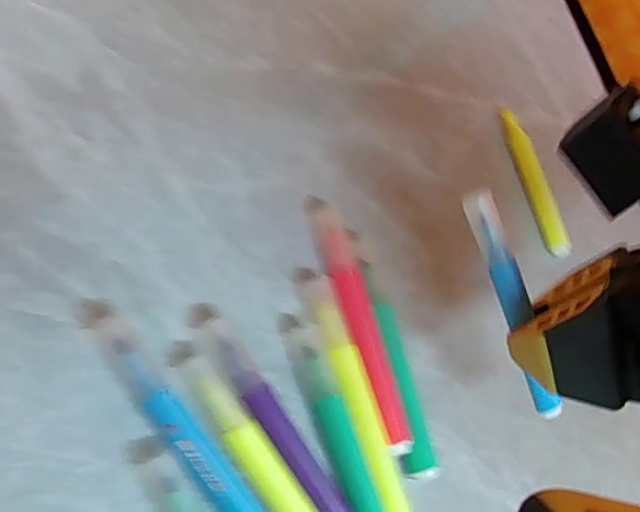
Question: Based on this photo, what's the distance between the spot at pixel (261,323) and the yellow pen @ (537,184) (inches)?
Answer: about 11 inches

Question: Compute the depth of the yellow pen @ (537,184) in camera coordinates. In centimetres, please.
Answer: about 54 centimetres

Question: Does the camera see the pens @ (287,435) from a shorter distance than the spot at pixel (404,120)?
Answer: yes

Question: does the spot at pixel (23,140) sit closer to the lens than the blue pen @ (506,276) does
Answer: yes

